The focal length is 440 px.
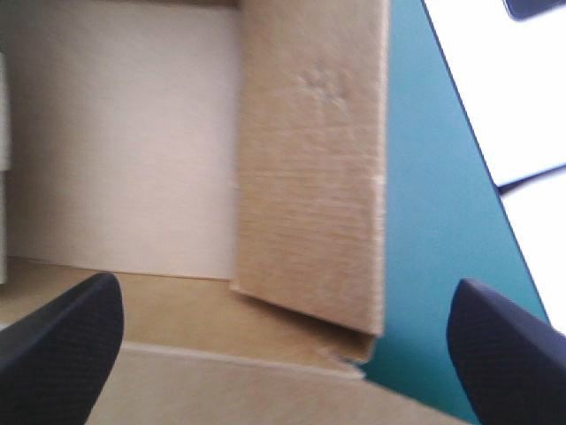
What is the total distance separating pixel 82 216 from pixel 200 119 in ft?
0.36

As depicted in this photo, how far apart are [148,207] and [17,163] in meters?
0.10

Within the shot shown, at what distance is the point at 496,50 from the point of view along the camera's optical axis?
0.30 meters

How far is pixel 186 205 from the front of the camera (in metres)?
0.31

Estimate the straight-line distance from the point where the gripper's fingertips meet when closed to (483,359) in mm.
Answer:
50

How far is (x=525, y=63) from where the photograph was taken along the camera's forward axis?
0.30 m

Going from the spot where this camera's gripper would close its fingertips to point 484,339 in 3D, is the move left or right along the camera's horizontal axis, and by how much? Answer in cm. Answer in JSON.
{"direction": "right", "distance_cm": 4.6}

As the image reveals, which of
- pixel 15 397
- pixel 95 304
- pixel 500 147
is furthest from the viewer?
pixel 500 147

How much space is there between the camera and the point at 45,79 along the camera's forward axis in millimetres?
319

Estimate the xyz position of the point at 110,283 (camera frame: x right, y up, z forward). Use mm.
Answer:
(-44, -24, 113)

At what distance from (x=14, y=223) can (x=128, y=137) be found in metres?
0.10

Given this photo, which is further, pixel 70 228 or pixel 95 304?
pixel 70 228

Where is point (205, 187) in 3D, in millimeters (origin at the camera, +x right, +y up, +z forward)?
(-55, 3, 312)

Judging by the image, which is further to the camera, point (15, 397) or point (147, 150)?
point (147, 150)

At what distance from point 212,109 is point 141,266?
4.84 inches

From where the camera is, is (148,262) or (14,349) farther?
(148,262)

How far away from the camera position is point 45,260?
0.32 metres

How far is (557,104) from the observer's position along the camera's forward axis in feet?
0.98

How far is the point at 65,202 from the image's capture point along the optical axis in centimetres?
31.6

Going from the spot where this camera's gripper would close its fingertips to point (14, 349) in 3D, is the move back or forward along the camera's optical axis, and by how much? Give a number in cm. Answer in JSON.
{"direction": "back", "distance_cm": 4.2}

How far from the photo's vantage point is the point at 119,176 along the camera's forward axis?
31.6 centimetres

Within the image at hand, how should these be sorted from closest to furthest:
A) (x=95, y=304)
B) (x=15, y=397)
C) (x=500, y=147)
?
(x=15, y=397) → (x=95, y=304) → (x=500, y=147)

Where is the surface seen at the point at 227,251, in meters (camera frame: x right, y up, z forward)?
(-0.038, -0.041, 0.306)

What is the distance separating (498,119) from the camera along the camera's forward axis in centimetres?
30.3

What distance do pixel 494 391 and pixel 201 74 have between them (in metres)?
0.27

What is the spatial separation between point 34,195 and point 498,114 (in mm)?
332

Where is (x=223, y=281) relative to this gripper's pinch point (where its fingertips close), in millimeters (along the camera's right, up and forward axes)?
(-42, -30, 182)
